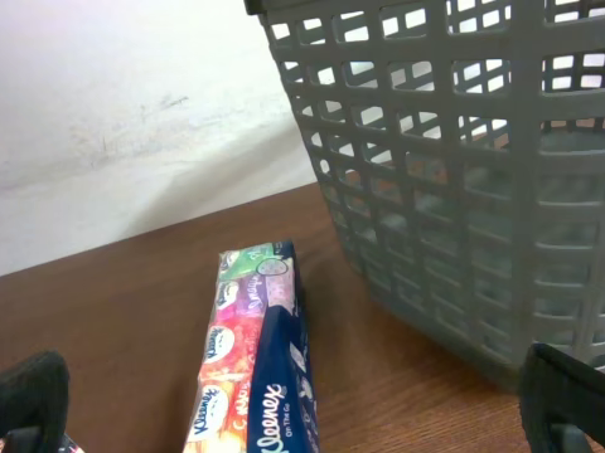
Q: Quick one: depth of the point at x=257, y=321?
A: Depth: 29.6 cm.
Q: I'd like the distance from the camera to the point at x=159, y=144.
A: I'd estimate 56.5 cm.
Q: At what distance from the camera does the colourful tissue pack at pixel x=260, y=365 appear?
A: 25.7 cm, roughly.
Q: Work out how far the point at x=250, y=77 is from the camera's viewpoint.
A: Depth: 54.8 cm.
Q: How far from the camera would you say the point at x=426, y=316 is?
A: Close to 28.9 cm.
